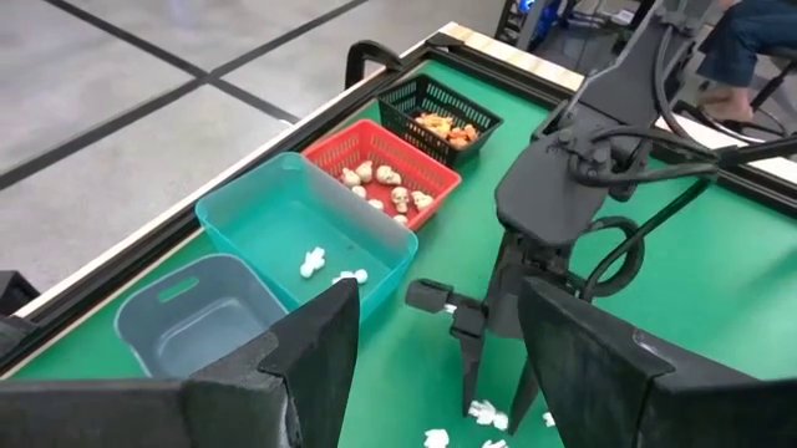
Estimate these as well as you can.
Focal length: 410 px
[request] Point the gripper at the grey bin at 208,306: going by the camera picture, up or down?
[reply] Down.
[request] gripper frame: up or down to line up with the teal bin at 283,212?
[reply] Down.
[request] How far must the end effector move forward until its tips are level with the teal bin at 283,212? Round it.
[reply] About 34 cm.
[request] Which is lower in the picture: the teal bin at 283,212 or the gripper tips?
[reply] The gripper tips.
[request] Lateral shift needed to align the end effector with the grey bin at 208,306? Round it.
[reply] Left: 19 cm.
